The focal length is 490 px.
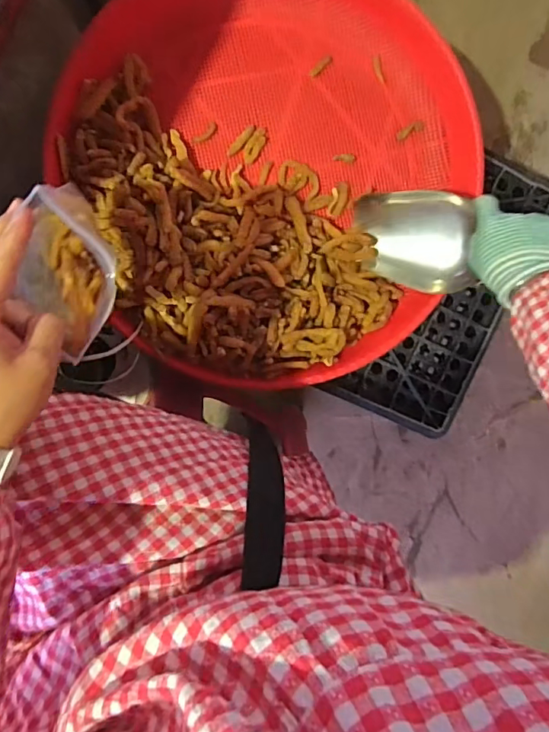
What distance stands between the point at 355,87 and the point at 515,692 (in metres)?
0.611

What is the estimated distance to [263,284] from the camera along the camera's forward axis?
0.569 metres

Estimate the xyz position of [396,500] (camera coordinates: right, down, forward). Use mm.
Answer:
(228, 242, 1001)

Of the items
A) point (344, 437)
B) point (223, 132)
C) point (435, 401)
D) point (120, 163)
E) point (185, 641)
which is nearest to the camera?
point (185, 641)

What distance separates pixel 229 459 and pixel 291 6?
0.523 metres

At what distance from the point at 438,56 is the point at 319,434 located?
0.644 meters

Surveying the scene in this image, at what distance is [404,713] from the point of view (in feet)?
0.612

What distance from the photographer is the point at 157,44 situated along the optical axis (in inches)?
20.63

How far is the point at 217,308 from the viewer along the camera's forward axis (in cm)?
54.9

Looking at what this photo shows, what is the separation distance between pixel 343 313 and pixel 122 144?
0.325m

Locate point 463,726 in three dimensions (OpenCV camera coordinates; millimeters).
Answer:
(60, 112, 183)

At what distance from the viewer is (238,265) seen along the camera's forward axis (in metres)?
0.552

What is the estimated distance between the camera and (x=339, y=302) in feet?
1.999

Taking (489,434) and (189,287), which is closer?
(189,287)

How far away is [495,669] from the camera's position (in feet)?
0.650

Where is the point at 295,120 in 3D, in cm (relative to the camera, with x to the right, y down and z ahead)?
(2.6, -30.9, 57.7)

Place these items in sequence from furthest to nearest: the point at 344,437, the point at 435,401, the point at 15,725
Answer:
the point at 344,437, the point at 435,401, the point at 15,725

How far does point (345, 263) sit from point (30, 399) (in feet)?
1.375

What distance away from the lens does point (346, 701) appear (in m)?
0.192

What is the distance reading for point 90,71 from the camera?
0.499 metres

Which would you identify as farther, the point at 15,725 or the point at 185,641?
the point at 15,725

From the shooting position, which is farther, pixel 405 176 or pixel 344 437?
pixel 344 437

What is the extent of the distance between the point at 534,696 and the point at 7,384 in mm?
270
